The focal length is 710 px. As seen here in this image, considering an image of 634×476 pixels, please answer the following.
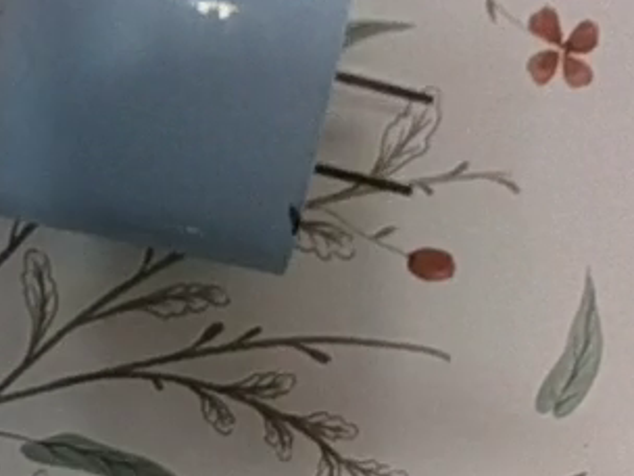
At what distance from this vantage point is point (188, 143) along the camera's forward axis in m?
0.08

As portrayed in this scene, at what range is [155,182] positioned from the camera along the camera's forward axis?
82 mm

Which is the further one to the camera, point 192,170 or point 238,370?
point 238,370

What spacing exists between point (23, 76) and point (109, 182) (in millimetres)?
17

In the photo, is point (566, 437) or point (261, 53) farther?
point (566, 437)

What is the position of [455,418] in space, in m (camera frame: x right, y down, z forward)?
(0.025, 0.031, 0.122)

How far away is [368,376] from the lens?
118 millimetres

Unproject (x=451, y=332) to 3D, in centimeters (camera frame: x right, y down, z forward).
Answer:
(2.3, 1.6, 11.8)

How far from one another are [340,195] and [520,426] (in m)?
0.05

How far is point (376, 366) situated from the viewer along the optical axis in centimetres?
11.8

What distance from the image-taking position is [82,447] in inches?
4.55

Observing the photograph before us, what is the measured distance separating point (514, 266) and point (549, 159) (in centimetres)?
1.9

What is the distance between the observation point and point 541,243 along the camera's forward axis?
11.7 centimetres

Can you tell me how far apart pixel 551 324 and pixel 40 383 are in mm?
89

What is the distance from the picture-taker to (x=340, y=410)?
11.9 centimetres

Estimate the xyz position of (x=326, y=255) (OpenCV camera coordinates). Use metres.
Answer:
(0.001, 0.003, 0.114)

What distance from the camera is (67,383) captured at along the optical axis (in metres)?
0.11

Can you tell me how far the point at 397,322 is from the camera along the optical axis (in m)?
0.12

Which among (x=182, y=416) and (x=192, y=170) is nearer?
(x=192, y=170)

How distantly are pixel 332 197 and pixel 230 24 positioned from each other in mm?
39

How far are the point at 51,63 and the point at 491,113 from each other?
6.8 centimetres
